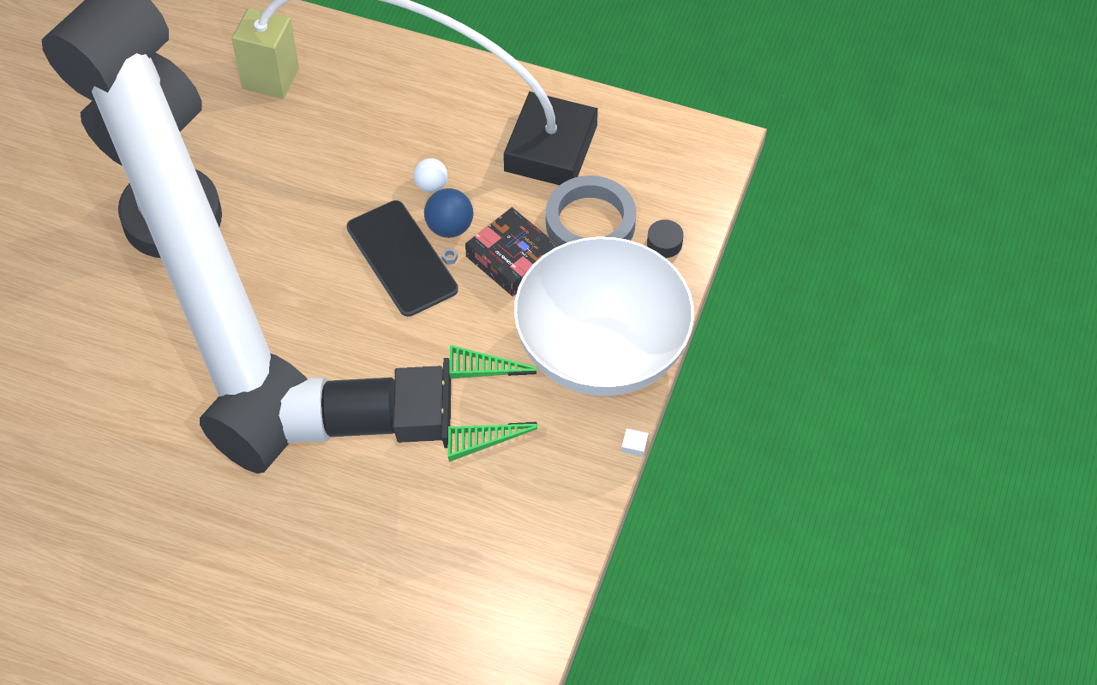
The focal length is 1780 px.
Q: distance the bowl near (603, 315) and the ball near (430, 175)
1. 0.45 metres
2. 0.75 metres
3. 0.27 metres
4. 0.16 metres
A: 3. 0.27 metres
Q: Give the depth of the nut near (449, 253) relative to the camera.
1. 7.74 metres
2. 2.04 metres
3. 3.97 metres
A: 2. 2.04 metres
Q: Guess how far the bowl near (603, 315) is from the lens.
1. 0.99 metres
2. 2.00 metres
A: 2. 2.00 metres
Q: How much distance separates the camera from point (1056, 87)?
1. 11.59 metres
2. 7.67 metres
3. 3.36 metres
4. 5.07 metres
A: 3. 3.36 metres
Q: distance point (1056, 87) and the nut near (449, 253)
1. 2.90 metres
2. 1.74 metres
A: 2. 1.74 metres
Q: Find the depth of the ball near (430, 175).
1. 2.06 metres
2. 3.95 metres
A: 1. 2.06 metres
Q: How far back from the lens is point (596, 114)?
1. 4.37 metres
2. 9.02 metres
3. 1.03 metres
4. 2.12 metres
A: 4. 2.12 metres
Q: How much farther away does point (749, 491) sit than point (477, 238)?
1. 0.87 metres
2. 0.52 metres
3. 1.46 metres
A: 1. 0.87 metres
